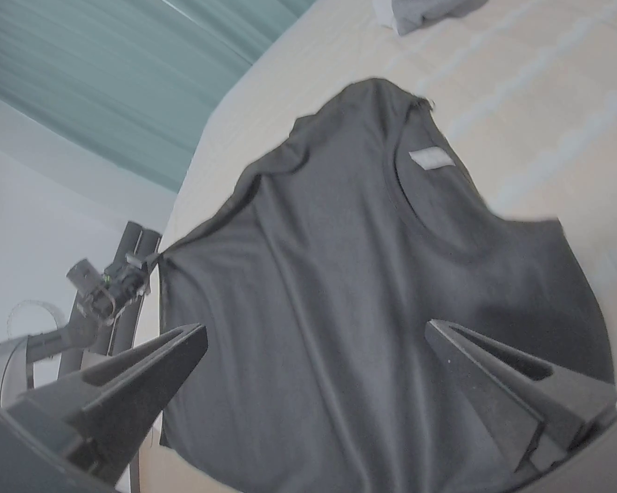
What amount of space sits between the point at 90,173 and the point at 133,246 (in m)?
0.82

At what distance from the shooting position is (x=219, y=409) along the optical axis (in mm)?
264

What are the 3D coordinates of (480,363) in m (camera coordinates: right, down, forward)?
(0.051, 0.037, 0.061)

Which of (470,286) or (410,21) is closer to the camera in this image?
(470,286)

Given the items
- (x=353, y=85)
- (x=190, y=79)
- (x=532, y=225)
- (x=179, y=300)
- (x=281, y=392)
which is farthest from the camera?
(x=190, y=79)

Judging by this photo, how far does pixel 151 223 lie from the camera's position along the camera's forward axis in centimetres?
210.5

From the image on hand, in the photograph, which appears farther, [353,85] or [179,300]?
[179,300]

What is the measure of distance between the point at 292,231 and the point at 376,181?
0.338 ft

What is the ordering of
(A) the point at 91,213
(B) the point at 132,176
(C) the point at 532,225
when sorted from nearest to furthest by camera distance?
1. (C) the point at 532,225
2. (A) the point at 91,213
3. (B) the point at 132,176

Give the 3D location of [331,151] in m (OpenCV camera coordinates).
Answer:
(0.027, -0.109, 0.265)

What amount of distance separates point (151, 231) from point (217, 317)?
2222 mm

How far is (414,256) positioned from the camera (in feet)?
0.54

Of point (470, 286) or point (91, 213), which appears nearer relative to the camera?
point (470, 286)

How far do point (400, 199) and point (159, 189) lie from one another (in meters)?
2.67

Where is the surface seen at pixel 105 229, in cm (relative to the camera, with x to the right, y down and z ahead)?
(-184.6, -9.0, 180.0)

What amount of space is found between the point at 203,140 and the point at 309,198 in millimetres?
1029

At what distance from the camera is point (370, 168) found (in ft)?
0.72

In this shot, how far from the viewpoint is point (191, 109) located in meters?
1.57

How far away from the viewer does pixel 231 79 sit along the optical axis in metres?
1.36

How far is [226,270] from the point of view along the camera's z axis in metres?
0.36

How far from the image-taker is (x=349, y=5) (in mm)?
447

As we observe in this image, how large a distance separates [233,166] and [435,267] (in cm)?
49.7

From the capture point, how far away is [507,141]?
0.14 m
